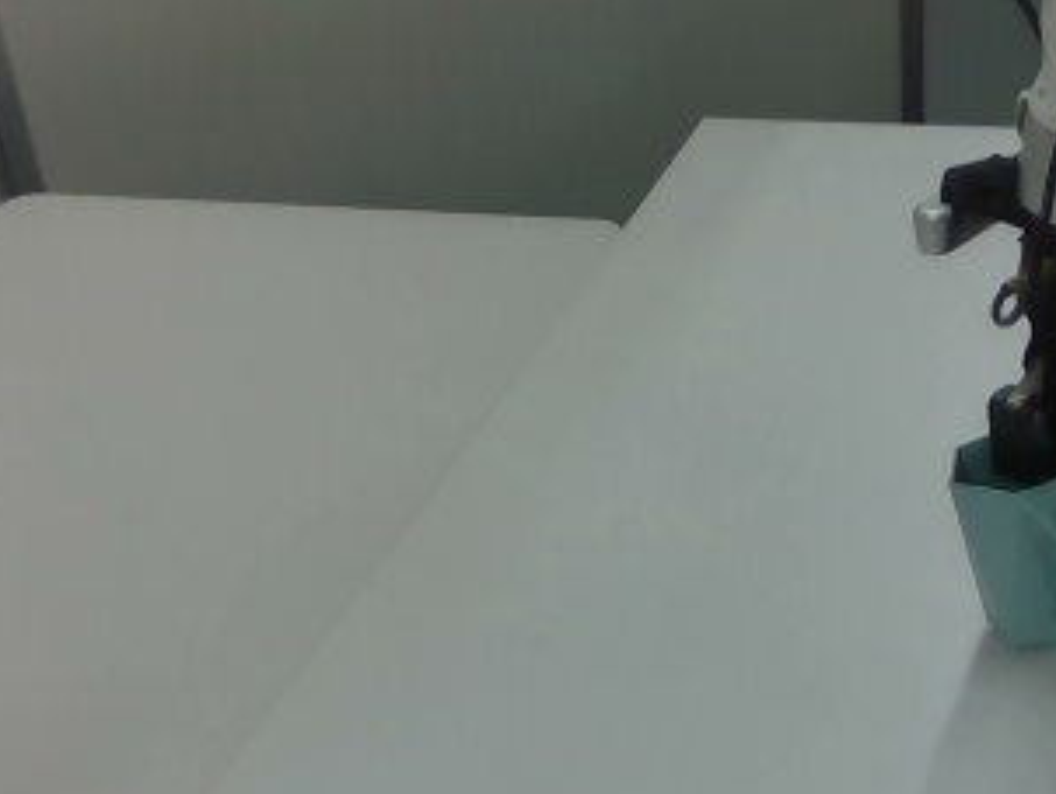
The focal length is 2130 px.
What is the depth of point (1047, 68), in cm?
105.8
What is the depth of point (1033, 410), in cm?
113.1
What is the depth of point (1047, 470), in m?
1.202
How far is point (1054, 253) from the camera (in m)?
1.105
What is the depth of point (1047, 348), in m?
1.135
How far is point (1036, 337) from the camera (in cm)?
113.6
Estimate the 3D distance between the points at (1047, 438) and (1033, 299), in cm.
7.8
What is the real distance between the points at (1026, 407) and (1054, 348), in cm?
3.4
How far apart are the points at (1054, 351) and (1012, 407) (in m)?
0.037
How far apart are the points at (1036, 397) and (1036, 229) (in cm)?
8.7
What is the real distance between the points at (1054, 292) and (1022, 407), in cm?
6.2
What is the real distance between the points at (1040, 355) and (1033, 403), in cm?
3.0
